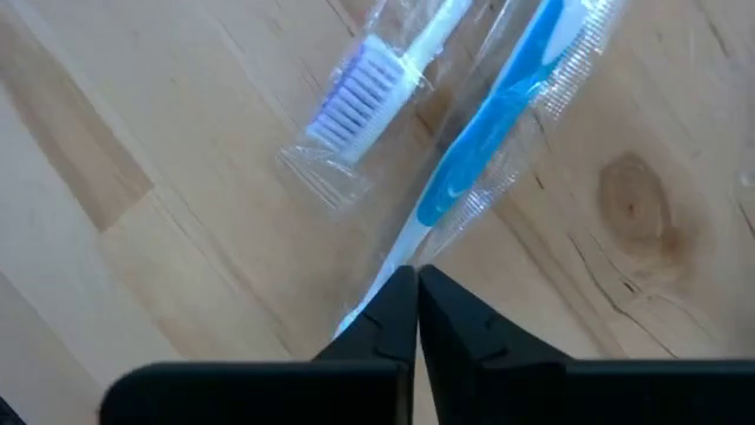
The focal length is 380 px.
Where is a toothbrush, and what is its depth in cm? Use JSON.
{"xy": [555, 28], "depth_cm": 8.5}
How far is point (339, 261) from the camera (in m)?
0.116
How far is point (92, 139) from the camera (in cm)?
12.3
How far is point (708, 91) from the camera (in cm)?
8.8
